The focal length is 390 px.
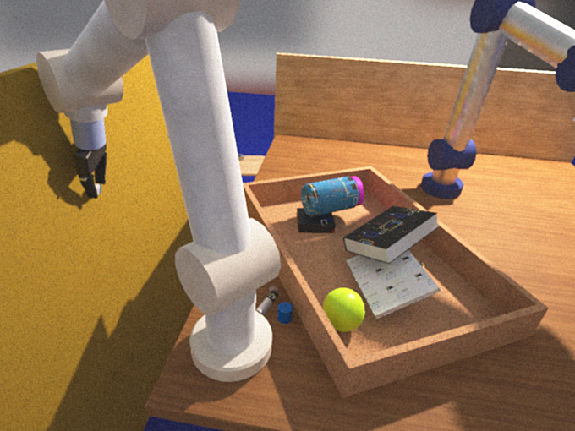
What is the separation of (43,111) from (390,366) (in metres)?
0.799

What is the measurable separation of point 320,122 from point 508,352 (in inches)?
41.39

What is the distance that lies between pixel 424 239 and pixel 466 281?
5.85 inches

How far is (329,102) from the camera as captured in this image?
4.822 feet

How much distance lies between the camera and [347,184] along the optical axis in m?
0.972

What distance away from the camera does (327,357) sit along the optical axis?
25.27 inches

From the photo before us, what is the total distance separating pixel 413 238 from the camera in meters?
0.821

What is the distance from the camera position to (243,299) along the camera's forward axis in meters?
0.570

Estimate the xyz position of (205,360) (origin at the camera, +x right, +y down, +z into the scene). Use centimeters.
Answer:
(-13.2, 23.3, 61.1)

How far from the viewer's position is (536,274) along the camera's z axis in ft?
2.936

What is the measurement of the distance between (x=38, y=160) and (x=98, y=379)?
661 mm

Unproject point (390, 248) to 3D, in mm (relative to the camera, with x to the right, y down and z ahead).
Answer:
(206, 66, 779)

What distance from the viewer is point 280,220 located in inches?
40.17

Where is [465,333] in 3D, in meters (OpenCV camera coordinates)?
(0.291, 0.193, 0.638)

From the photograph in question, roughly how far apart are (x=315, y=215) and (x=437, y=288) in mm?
354

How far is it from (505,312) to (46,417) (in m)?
1.030

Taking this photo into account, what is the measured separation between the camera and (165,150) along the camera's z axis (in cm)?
133.9

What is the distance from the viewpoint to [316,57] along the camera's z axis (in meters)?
1.392
